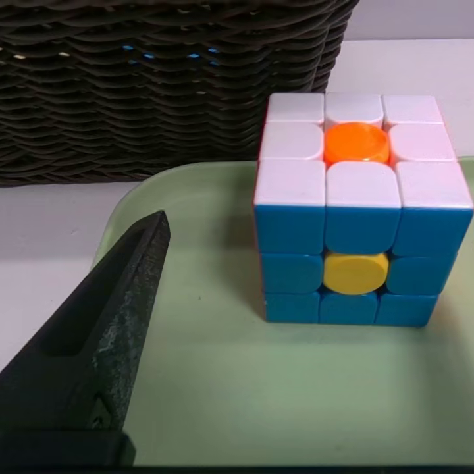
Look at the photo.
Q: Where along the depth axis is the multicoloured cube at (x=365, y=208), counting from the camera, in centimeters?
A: Maybe 10.6 centimeters.
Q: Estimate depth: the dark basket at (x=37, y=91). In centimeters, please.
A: Its depth is about 15.2 centimeters.
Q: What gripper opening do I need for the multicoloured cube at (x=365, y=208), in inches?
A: 2.1 inches, roughly.
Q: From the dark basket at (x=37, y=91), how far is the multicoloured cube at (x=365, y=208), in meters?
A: About 0.128 meters.
